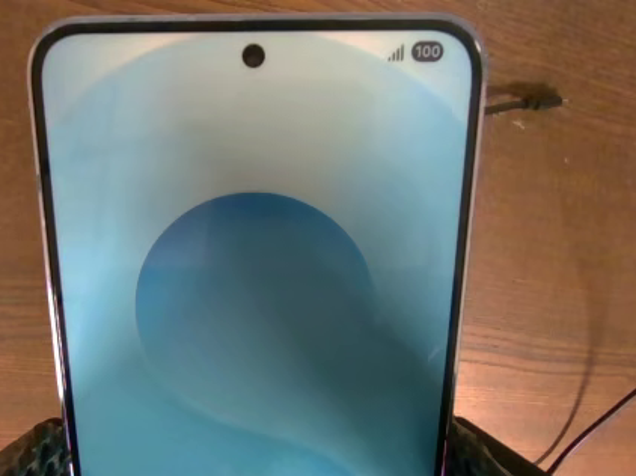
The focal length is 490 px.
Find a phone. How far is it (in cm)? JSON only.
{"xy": [256, 142], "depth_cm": 7.5}
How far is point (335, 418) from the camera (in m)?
0.09
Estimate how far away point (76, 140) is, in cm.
7.4
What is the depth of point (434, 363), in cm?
8.6
